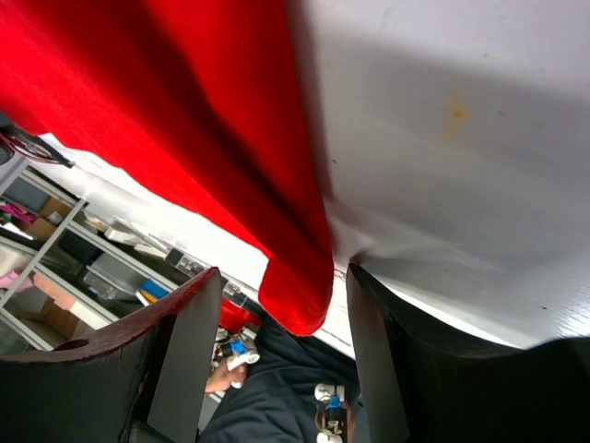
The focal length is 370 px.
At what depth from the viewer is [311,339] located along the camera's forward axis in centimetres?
98.1

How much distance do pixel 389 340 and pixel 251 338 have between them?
3.441ft

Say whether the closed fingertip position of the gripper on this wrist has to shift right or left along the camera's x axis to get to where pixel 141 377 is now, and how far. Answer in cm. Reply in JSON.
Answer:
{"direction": "left", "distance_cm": 2.5}

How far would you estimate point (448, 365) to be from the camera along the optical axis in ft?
0.153

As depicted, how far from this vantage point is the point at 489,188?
2.48 inches

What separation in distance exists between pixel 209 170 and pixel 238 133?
0.012 meters

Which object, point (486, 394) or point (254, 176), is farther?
point (254, 176)

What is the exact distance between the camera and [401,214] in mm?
89

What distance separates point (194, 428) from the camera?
0.105 meters

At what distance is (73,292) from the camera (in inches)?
82.46

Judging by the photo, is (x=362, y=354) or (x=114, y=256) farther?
(x=114, y=256)

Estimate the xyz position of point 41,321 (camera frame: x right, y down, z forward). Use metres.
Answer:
(-1.562, 0.593, 2.200)

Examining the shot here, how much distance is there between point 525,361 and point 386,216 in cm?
6.0

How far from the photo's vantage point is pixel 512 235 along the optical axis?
72 mm

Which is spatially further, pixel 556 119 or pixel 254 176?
pixel 254 176

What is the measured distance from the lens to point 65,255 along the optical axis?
2237mm

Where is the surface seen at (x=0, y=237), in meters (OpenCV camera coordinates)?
(-1.671, 0.075, 2.030)

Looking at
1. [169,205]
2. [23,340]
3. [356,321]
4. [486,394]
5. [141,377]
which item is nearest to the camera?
[486,394]

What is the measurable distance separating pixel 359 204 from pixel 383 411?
5.0cm

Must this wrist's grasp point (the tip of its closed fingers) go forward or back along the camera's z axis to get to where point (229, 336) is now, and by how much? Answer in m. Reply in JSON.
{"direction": "forward", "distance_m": 0.924}

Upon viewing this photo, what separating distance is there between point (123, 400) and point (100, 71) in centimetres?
6.1

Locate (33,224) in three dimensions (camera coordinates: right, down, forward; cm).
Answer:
(-161.6, 0.2, 221.3)

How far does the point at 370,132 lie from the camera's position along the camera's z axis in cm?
6.7

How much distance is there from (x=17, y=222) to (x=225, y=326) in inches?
73.75

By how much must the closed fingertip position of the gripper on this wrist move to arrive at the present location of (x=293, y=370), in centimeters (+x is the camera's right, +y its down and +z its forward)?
(-0.3, 37.3, 82.7)

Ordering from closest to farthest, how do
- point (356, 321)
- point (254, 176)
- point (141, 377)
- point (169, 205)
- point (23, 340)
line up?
point (141, 377) < point (254, 176) < point (356, 321) < point (169, 205) < point (23, 340)

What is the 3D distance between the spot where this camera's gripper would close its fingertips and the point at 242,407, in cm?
100.3
